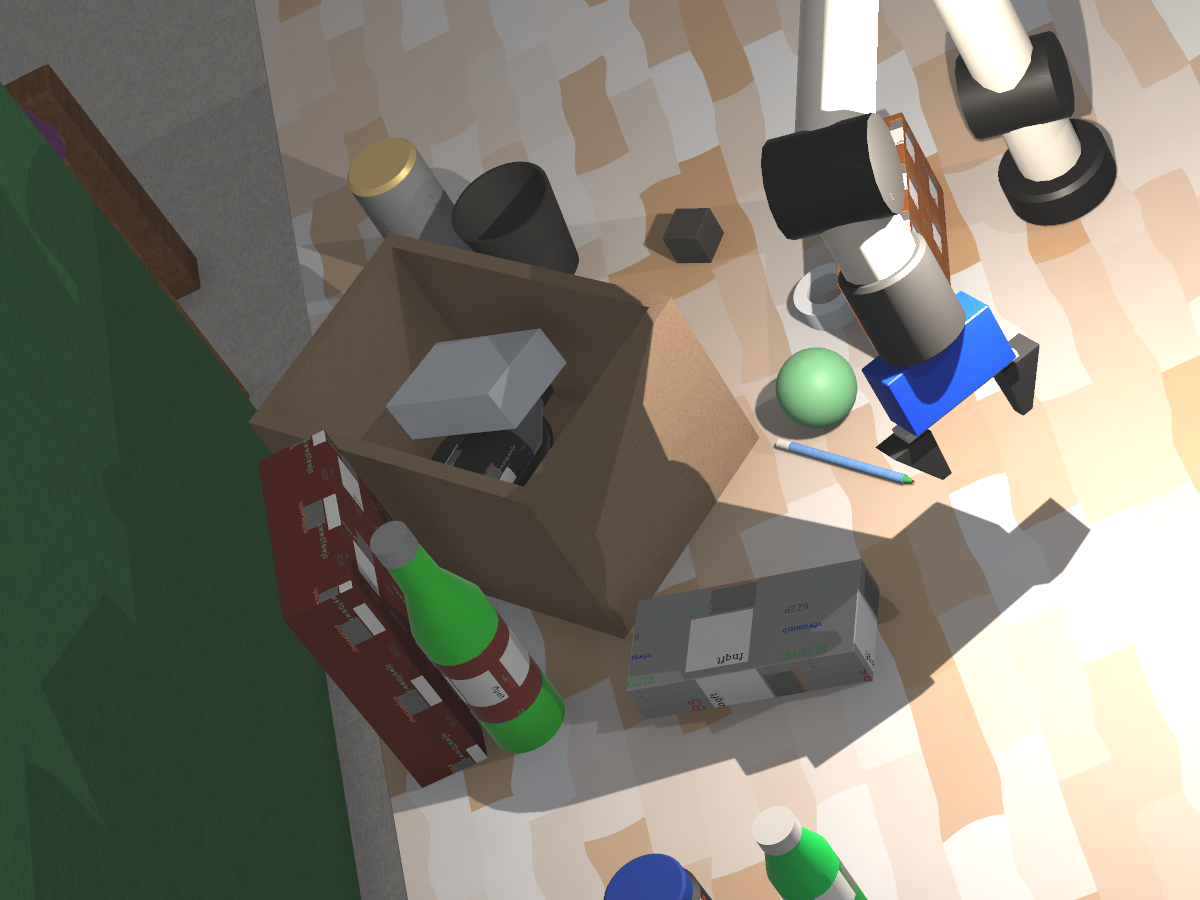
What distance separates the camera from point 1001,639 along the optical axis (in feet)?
7.92

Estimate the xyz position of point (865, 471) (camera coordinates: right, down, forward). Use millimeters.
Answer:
(201, 16, 2567)

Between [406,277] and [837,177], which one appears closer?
[837,177]

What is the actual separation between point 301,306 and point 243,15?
2.067ft

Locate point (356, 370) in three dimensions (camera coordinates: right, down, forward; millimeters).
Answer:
(-194, -63, 2709)

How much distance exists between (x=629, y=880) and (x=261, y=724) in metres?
1.30

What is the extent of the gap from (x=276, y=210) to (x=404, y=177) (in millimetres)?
1529

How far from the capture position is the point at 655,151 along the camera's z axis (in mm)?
2917

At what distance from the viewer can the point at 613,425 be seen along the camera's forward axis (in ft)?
8.24

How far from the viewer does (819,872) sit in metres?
2.22

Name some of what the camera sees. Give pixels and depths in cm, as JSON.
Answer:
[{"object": "ball", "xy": [816, 388], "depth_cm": 257.6}, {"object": "pen", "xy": [843, 461], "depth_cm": 258.0}]

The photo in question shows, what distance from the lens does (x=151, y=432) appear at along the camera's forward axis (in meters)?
3.57

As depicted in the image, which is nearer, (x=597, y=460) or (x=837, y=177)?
(x=837, y=177)

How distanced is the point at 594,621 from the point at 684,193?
0.46m

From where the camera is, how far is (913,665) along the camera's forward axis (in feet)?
7.99

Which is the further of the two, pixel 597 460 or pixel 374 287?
pixel 374 287

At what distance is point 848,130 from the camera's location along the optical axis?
216.0 centimetres

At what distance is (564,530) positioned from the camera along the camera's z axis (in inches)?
98.19
